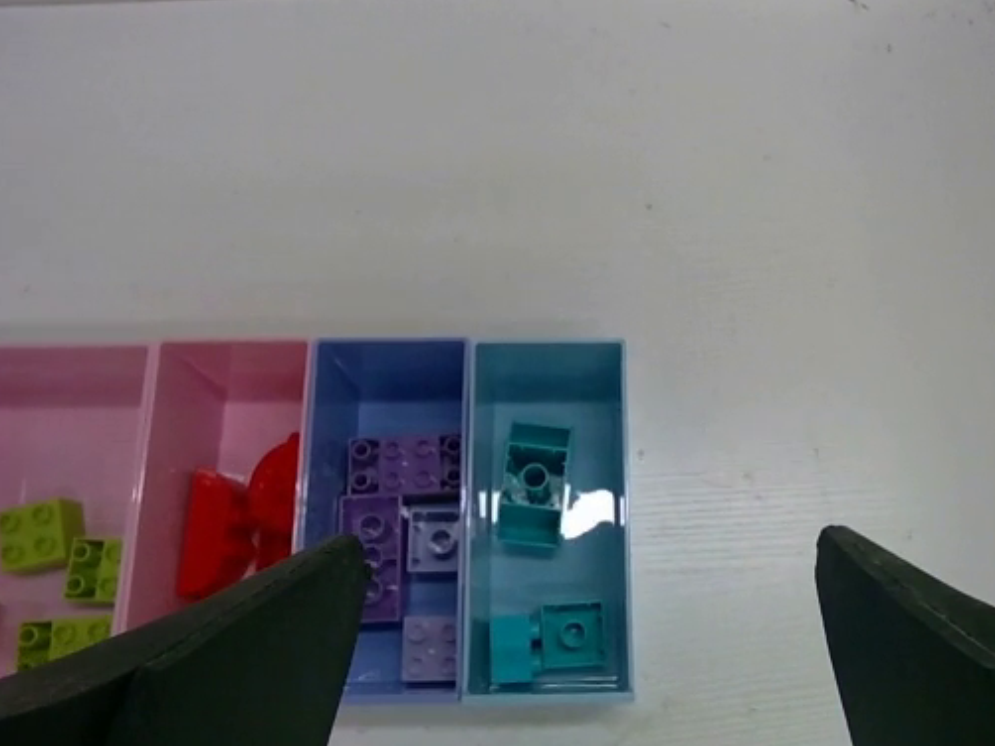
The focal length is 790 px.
Q1. For 'the gripper does not have the green brick @ (94, 558) on its ___ side' to be accurate in the camera view, which word goes in the blank, right or left?
Options: left | right
A1. right

Q2. Turning the photo upside down by spinning it 180 degrees, on which side would the green brick @ (94, 558) appear, left or right?
Options: left | right
A2. right

Q3. From the camera's view, which way should the gripper move to get away from the yellow-green lego @ (38, 530): left or right?
Options: left | right
A3. right

Q4. Which way should the wrist camera pan, right or left, to push the yellow-green lego @ (38, 530) out of the image soonest?
Options: left | right
A4. right

